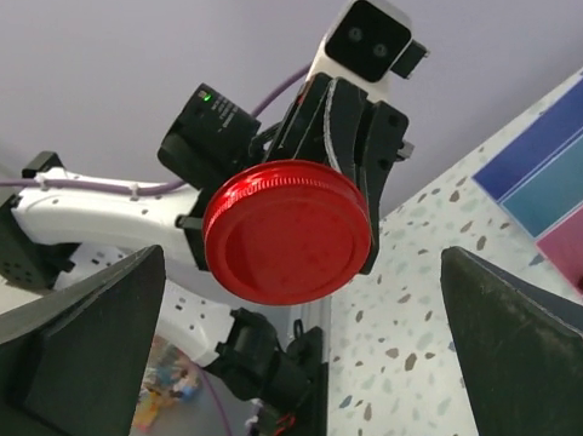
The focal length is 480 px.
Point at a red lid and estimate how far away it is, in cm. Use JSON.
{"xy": [286, 223], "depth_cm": 17.0}
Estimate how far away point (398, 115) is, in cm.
27.6
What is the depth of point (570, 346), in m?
0.077
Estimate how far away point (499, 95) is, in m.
0.679
